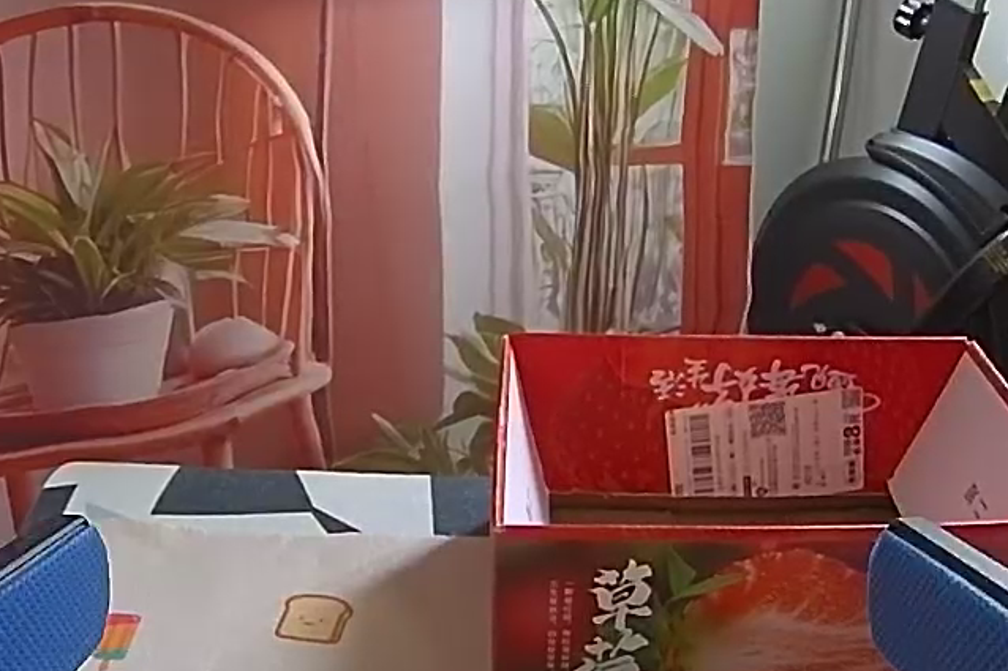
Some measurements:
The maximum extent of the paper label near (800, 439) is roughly 0.131 meters.
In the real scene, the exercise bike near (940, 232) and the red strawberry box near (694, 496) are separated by 0.745 meters, point to point.
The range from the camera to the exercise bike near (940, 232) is 1.358 meters.
